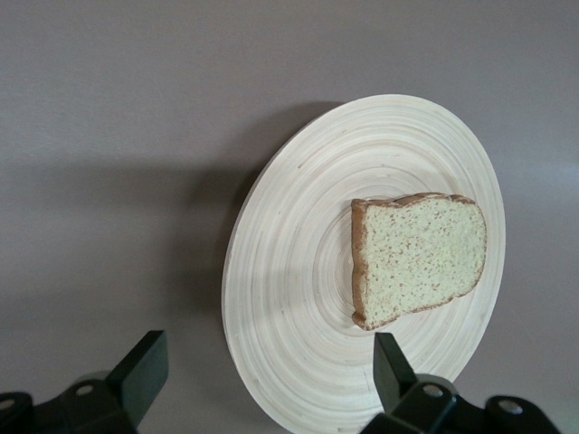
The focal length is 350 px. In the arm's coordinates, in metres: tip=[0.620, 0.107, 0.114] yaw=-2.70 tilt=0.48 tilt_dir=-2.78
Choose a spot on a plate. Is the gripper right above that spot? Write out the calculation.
Plate: pixel (298, 298)
Going straight down, the gripper lands at: (223, 303)
Offset right in the image ≈ 0.072 m
Offset up in the image ≈ -0.019 m
Image right, in the arm's axes = (cos(yaw), sin(yaw)) = (cos(-2.70), sin(-2.70)) = (-0.904, -0.427)
Image up, in the arm's axes = (-sin(yaw), cos(yaw)) = (0.427, -0.904)
Move = offset right × image right + offset up × image up = 0.072 × (-0.904, -0.427) + (-0.019) × (0.427, -0.904) = (-0.073, -0.014) m
Goal = tip + move = (0.620, 0.107) + (-0.073, -0.014) = (0.547, 0.093) m
Length of the move = √((-0.073)² + (-0.014)²) = 0.074 m
Lined up (within 0.02 m)? 0.074 ≥ 0.02, so no
